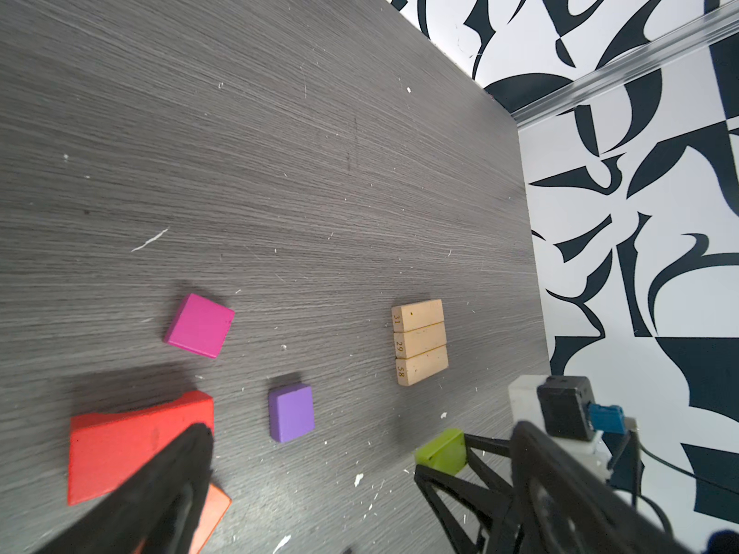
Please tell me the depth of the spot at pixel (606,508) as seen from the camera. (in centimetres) 6.7 centimetres
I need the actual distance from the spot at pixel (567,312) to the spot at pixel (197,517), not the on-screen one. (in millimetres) 752 millimetres
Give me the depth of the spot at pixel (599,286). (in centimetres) 64.2 centimetres
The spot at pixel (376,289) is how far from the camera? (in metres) 0.320 metres
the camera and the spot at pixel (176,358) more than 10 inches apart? no
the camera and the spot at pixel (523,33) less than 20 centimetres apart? no
